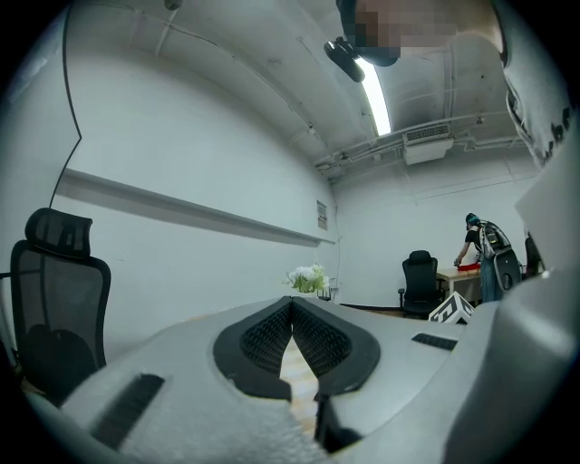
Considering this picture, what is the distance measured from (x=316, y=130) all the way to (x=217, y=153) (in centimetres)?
185.7

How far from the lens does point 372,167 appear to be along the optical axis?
2.632 meters

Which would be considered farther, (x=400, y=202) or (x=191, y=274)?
(x=400, y=202)

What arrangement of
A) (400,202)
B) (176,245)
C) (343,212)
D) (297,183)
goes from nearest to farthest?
(176,245) < (297,183) < (400,202) < (343,212)

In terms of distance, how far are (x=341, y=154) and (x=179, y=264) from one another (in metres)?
2.748

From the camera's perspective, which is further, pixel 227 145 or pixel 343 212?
pixel 343 212

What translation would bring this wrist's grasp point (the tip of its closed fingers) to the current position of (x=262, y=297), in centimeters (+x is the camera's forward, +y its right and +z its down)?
(134.5, -32.2, 72.2)

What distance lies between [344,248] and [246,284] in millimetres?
2251

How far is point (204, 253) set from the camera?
1.067 m

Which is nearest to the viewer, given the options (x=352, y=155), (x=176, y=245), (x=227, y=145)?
(x=176, y=245)

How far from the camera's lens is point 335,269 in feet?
9.064

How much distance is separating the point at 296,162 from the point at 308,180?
0.395 m

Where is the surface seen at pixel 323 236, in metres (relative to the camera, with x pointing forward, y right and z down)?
(2.509, 0.639, 0.111)

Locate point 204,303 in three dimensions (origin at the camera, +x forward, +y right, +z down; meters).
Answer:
(0.980, -0.734, 0.629)

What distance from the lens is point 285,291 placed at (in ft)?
5.748

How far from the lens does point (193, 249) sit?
1000mm

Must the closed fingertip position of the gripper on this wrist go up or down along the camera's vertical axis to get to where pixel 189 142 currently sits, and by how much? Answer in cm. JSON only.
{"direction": "up", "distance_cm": 81.2}

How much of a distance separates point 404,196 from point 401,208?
27.9 centimetres

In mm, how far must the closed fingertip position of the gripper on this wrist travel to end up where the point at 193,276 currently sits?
1217

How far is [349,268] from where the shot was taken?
8.870ft

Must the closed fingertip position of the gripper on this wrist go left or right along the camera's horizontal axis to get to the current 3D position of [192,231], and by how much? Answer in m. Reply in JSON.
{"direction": "left", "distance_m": 0.831}

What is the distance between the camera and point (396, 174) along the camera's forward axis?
2.352 m

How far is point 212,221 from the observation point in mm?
1164

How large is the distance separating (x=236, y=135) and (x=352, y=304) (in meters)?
3.456

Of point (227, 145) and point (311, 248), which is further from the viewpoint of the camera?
point (311, 248)

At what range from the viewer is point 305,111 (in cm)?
174.1

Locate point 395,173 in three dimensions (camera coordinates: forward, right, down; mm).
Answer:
(2368, 2257, -1212)
